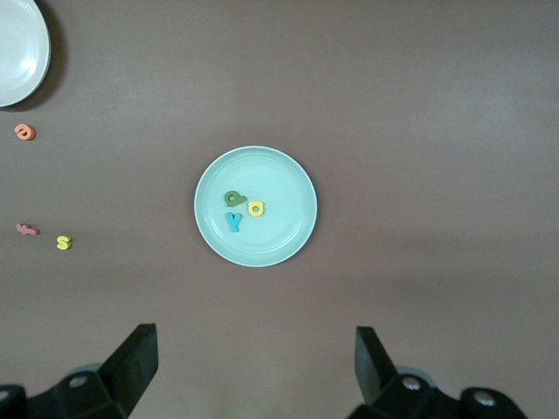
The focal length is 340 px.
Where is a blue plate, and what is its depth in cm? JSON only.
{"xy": [260, 174], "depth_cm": 55.7}
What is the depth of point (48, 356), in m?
0.633
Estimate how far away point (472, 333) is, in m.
0.604
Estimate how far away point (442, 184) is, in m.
0.559
